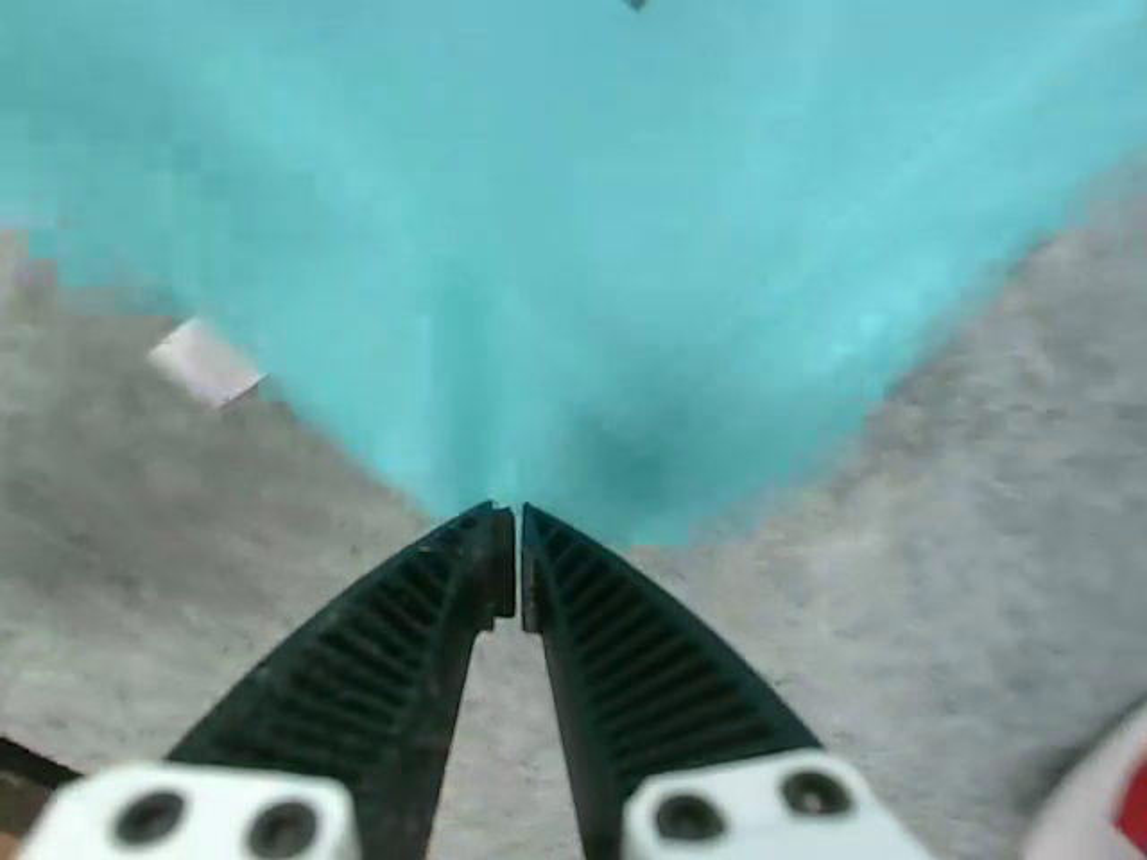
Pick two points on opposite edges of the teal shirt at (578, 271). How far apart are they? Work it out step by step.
Actual size ~ 16.1 cm
Endpoints: (60, 271), (990, 271)
Size in the image = 990 - 60 = 930 px
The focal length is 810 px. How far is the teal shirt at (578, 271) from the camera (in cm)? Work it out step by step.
Distance from the camera = focal length * actual size / size in the image = 810 * 16.1 / 930 = 14.0 cm
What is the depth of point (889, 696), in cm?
19.5
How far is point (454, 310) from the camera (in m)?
0.143
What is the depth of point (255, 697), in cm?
8.9
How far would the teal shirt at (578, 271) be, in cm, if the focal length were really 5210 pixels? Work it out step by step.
Distance from the camera = focal length * actual size / size in the image = 5210 * 16.1 / 930 = 90.2 cm
